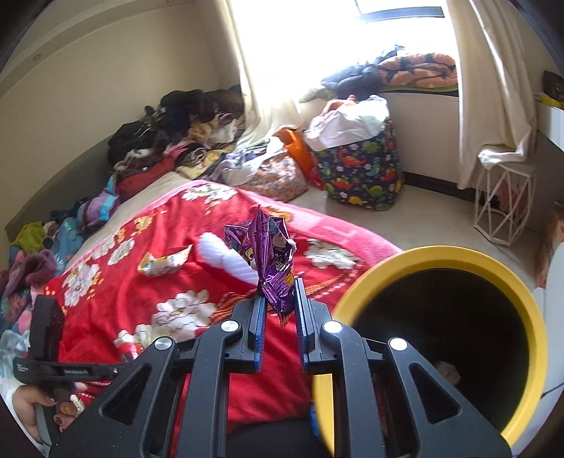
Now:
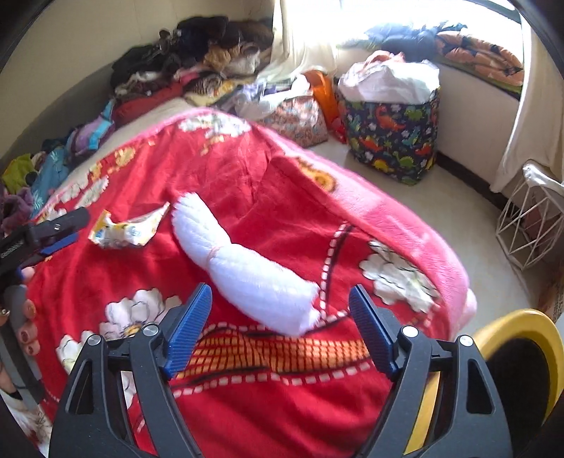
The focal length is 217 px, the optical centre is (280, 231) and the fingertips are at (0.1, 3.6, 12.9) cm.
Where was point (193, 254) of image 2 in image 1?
[213, 261]
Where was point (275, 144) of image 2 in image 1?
[253, 200]
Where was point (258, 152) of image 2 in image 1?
[242, 207]
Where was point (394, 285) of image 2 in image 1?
[325, 258]
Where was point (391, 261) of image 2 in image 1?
[322, 247]
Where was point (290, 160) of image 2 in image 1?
[261, 208]
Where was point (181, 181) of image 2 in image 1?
[196, 231]
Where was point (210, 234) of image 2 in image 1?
[221, 248]
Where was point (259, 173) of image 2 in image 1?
[244, 219]
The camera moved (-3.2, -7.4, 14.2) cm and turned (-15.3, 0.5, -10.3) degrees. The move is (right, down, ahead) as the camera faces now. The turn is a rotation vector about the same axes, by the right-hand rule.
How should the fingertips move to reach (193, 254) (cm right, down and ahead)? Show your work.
Match in image 1: (213, 261)
Lens distortion: small
Corrected for the turn = (213, 261) rotated by (15.3, -0.5, 10.3) degrees = (211, 190)
Disparity in y = 190 - 254 = -64 px
Pixels from centre = 190 - 231 = -41 px
Depth = (focal length * move down - pixels from centre * move ahead) / disparity = (217 * (-7.4) - (-41) * 14.2) / (-64) = (-1605.8 - (-582.2)) / (-64) = -1023.6 / (-64) = 16.0 cm
Right of the camera ≈ -6.9 cm
Down from the camera ≈ 1.8 cm
From the fingertips = (right, down, depth) - fingertips = (-6.9, 1.8, 16.0) - (0.1, 3.6, 12.9) = (-7.0, -1.8, 3.1) cm
Between the fingers? no
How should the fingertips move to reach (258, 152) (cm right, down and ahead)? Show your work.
Match in image 1: (242, 207)
Lens distortion: too large to triangulate
Estimated depth ≈ 27.8 cm
Right of the camera ≈ -3.0 cm
Down from the camera ≈ -10.7 cm
From the fingertips = (right, down, depth) - fingertips = (-3.0, -10.7, 27.8) - (0.1, 3.6, 12.9) = (-3.1, -14.3, 14.9) cm
Between the fingers? no
